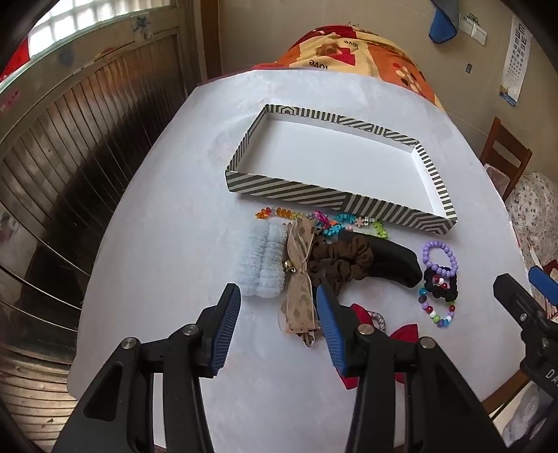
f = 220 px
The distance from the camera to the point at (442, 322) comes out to 19.6 cm.
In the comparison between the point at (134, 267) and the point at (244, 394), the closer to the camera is the point at (244, 394).
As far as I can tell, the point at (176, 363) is 5.7 cm from the camera.
